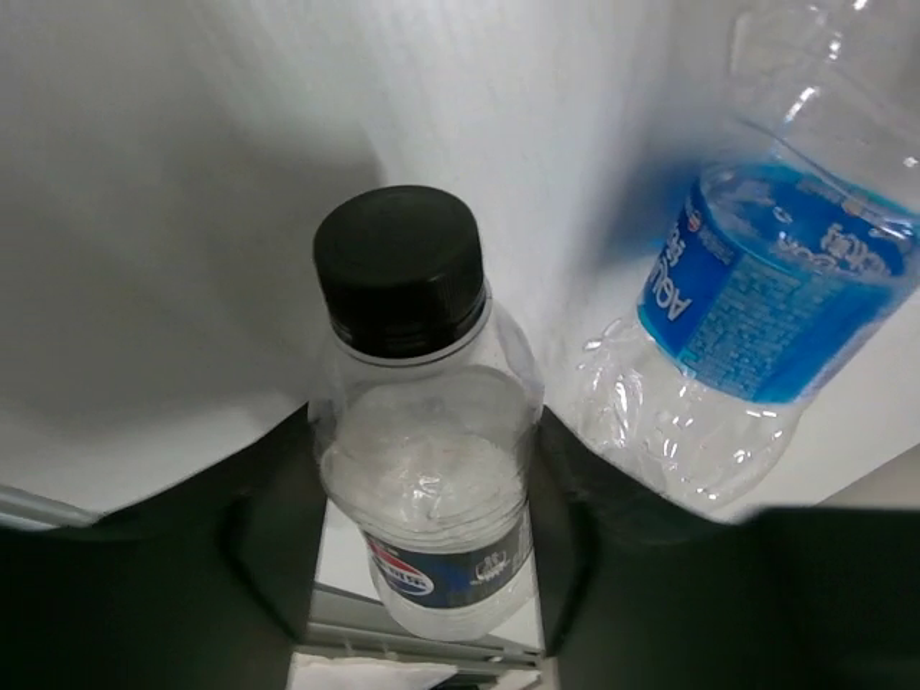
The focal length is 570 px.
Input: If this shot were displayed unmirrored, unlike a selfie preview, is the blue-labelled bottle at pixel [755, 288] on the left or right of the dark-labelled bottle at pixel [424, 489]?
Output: right
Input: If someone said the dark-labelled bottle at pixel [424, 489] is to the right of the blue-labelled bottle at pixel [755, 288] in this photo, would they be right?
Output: no
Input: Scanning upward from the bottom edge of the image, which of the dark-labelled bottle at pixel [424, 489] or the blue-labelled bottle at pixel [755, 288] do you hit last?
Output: the blue-labelled bottle
